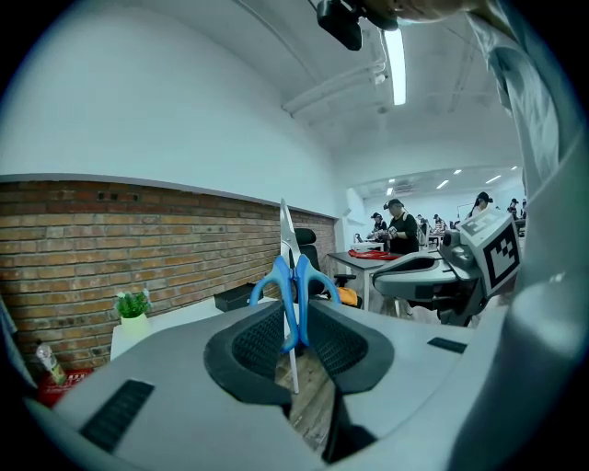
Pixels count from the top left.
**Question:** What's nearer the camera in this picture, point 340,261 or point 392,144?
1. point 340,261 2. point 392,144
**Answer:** 1.

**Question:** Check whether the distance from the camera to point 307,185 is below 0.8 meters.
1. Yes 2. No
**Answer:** 2.

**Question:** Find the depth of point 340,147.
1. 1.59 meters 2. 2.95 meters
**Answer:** 2.

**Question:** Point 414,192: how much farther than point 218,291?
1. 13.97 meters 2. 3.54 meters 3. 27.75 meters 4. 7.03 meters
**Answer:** 2.

